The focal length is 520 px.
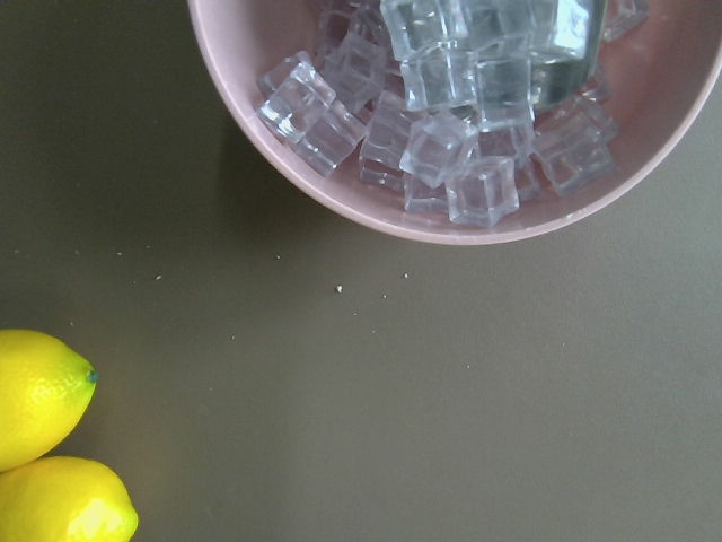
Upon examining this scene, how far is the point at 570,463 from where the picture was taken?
299 millimetres

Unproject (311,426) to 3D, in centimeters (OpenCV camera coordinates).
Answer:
(-2.9, 8.9, 29.5)

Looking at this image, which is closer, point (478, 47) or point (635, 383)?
point (478, 47)

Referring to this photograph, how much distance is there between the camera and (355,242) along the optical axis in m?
0.289

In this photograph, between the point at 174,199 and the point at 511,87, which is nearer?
the point at 511,87

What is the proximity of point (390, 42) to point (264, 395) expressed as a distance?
194 mm

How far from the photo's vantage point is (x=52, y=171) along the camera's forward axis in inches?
11.10

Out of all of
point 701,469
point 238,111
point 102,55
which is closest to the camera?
point 238,111

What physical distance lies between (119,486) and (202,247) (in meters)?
0.129

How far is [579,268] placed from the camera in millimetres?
292

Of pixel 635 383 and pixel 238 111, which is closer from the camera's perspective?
pixel 238 111

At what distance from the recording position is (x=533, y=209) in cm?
21.2

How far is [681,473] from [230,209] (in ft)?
0.980

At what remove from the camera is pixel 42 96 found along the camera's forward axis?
0.279 metres

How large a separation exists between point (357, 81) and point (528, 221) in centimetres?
9.6

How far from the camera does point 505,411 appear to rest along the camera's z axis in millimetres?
297

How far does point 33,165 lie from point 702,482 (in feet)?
1.368

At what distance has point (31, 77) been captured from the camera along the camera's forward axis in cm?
27.9

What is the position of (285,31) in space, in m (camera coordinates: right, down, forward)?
(-0.037, -0.114, 0.250)

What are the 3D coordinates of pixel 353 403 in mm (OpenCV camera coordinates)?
(-5, 76, 294)

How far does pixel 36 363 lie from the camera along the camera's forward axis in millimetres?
244

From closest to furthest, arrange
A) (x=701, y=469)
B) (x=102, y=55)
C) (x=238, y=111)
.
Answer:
1. (x=238, y=111)
2. (x=102, y=55)
3. (x=701, y=469)

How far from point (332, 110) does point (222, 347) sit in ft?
0.480
